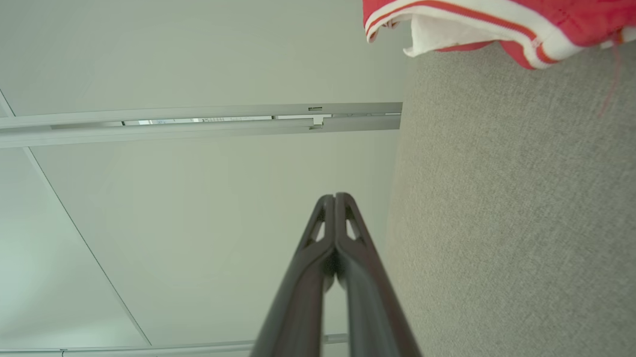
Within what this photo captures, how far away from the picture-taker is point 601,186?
0.421 ft

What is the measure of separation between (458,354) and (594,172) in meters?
0.208

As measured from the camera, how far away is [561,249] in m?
0.151

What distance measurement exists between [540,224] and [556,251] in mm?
17

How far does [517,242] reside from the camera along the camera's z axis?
182mm

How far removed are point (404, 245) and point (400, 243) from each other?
20mm

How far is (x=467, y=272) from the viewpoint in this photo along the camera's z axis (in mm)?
241

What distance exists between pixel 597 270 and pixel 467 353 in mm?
156

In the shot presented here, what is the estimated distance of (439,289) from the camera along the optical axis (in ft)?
0.964

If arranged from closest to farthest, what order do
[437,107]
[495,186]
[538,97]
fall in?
[538,97]
[495,186]
[437,107]

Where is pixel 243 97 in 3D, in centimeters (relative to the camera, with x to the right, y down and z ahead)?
(-16.7, -18.1, 67.2)

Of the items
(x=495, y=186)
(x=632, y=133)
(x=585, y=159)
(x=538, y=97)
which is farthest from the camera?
(x=495, y=186)

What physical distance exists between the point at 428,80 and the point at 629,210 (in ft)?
0.747

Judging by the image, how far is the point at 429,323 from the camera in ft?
1.065

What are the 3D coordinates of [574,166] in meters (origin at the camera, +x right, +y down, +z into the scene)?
(0.127, -0.006, 0.141)

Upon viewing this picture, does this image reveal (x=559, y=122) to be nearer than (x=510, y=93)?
Yes

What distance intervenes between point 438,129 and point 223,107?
0.525m

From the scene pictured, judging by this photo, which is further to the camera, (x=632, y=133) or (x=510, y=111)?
(x=510, y=111)

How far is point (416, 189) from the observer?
35.4 centimetres

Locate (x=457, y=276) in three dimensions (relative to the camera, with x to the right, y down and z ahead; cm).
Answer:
(12.3, 8.7, 25.7)

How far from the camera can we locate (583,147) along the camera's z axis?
0.447 ft

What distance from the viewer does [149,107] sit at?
670mm

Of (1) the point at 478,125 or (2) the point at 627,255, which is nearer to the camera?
(2) the point at 627,255
